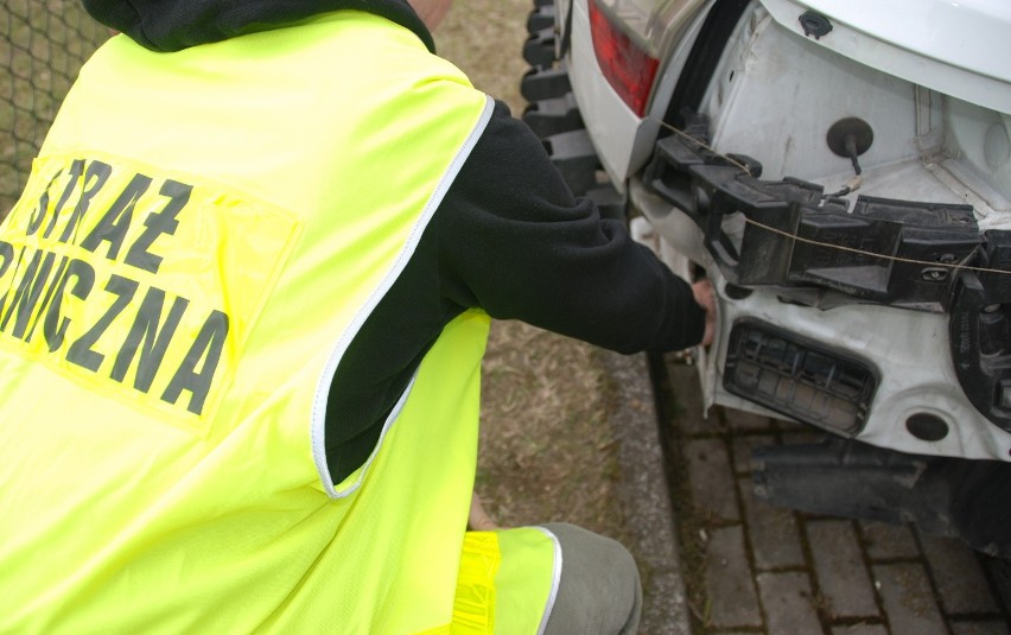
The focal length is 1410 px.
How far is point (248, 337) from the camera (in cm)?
154.2
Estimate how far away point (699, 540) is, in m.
2.557
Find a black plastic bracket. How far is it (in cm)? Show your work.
Location: (813, 229)
Edge pixels: (644, 177), (953, 270)
Apparent size = sqrt((953 - 644)**2 + (270 - 177)**2) = 323 px
True size ~ 41.9 cm
Depth = focal length * true size / apparent size = 1410 * 41.9 / 323 = 182.9 cm
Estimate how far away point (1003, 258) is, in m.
1.745
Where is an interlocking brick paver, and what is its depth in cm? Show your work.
Location: (730, 580)
Edge pixels: (722, 528), (738, 627)
Apparent size = sqrt((738 - 722)**2 + (627 - 528)**2) = 100 px
True size ~ 17.6 cm
Depth = focal length * true size / apparent size = 1410 * 17.6 / 100 = 248.2 cm
